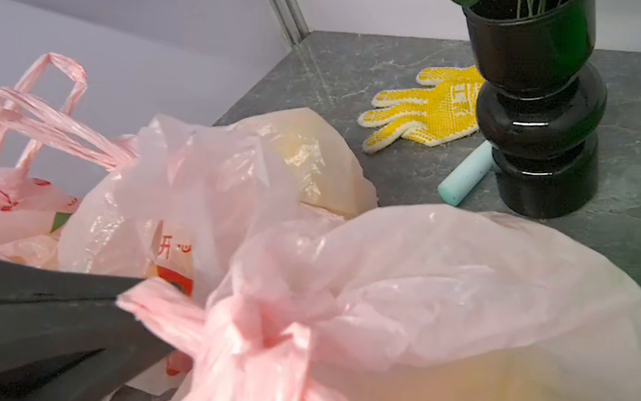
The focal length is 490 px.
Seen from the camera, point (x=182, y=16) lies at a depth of 30.6 inches.
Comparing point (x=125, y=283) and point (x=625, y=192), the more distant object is point (x=625, y=192).
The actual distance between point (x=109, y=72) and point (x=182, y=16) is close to 5.2 inches.
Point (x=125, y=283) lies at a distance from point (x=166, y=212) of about 10.4 inches.
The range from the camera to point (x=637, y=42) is 20.7 inches.
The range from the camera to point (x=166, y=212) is 15.3 inches.
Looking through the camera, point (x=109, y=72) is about 28.5 inches away.
